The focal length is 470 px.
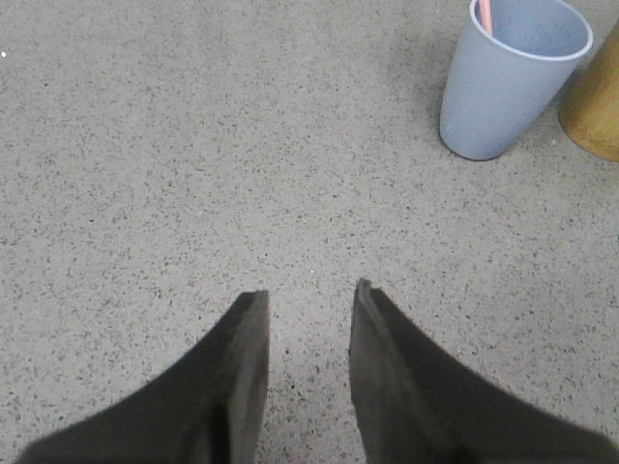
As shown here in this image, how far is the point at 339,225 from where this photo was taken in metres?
0.328

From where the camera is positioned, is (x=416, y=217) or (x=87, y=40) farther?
(x=87, y=40)

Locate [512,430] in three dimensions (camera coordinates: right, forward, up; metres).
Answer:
(0.026, 0.062, -0.028)

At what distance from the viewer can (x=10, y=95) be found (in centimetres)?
37.2

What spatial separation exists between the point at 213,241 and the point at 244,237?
0.067 feet

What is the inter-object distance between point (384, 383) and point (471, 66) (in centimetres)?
26.9

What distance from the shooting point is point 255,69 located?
0.415 m

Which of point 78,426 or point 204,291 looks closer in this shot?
point 78,426

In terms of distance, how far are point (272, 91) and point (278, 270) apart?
170 mm

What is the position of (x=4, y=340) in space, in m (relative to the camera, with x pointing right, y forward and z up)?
(-0.170, 0.265, -0.072)

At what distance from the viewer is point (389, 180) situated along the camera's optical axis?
0.355 meters

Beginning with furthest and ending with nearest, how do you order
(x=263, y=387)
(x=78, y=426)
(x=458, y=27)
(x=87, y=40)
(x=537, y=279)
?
(x=458, y=27) → (x=87, y=40) → (x=537, y=279) → (x=263, y=387) → (x=78, y=426)

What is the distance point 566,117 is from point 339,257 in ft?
0.777

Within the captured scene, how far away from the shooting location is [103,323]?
27.5cm

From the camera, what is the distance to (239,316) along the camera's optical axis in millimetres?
102

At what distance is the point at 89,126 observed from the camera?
0.361 metres

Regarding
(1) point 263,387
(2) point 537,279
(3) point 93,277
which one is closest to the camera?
(1) point 263,387

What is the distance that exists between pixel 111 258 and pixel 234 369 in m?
0.244

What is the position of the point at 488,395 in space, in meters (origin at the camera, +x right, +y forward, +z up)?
(0.027, 0.071, -0.028)

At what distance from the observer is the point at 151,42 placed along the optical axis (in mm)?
424

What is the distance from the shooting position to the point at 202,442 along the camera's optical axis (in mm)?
64

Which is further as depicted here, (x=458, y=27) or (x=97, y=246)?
(x=458, y=27)

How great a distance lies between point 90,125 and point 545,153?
1.171 feet
